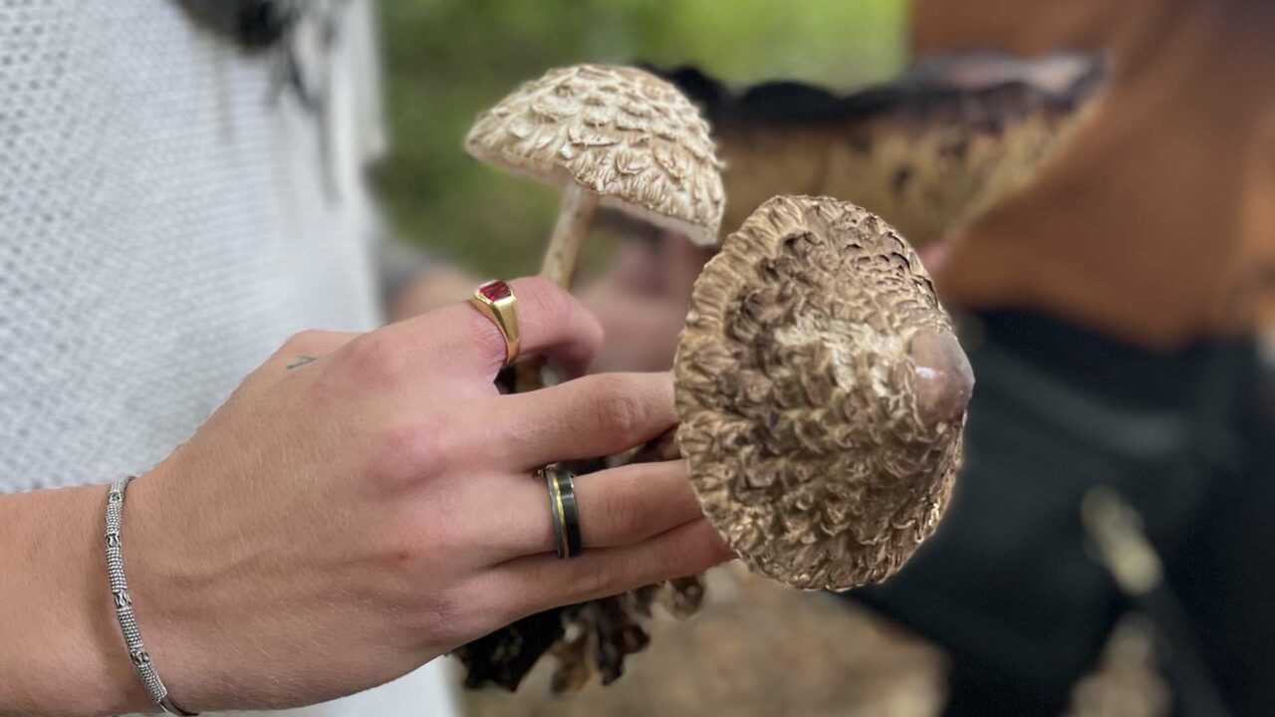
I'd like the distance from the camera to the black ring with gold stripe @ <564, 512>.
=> About 27.2 centimeters.
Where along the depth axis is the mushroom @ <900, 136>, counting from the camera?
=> About 38.1 centimeters.
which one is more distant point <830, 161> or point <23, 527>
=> Point <830, 161>.
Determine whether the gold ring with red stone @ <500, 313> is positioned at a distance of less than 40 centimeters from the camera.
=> Yes.
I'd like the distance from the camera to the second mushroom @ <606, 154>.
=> About 29.4 centimeters.
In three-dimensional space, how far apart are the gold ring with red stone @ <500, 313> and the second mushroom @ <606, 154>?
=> About 4.7 centimeters.
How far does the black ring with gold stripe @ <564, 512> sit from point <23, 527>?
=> About 12.6 centimeters.
